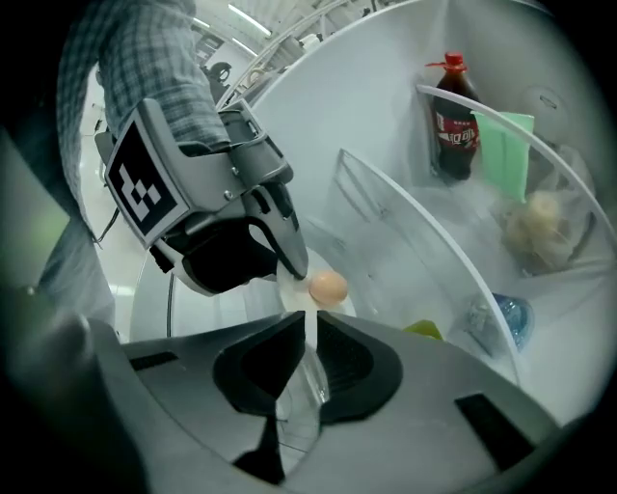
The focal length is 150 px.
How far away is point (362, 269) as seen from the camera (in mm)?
427

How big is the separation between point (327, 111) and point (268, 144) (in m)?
0.141

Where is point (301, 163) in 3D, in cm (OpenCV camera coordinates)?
(-1.4, -13.4, 22.4)

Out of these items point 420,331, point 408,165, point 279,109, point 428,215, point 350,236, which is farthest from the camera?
point 350,236

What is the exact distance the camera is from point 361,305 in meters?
0.373

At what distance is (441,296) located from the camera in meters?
0.278

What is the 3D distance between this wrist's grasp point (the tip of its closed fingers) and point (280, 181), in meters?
0.120

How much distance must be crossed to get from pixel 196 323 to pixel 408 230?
1.687ft

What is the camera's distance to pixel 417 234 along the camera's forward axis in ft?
1.138

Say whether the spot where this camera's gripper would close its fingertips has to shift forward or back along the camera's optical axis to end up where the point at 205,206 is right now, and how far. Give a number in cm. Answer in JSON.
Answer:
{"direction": "back", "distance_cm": 3.7}

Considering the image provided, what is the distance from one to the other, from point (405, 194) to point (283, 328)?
0.168 m

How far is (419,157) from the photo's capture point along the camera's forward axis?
28.8cm

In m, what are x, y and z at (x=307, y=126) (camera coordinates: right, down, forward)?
(-0.004, -0.172, 0.180)

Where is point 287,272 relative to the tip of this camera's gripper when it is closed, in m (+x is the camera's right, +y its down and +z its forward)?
(-0.016, -0.023, 0.044)

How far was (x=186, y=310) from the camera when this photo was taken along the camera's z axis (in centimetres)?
17.3

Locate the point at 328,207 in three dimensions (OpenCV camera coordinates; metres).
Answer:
(0.042, -0.084, 0.331)

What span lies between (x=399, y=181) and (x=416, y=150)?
9.4 centimetres

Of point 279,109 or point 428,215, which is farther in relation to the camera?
point 279,109

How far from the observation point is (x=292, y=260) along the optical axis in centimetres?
14.6

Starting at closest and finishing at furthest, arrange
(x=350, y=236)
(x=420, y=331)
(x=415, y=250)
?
(x=420, y=331) < (x=415, y=250) < (x=350, y=236)

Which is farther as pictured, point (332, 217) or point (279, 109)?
point (332, 217)

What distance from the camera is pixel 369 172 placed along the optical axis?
283mm

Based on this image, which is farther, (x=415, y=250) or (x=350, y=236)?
(x=350, y=236)

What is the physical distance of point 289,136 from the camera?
18.4 centimetres

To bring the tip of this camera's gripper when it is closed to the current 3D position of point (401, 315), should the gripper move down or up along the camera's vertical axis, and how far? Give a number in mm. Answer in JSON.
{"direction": "down", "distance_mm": 134}

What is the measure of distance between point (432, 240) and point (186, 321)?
1.778ft
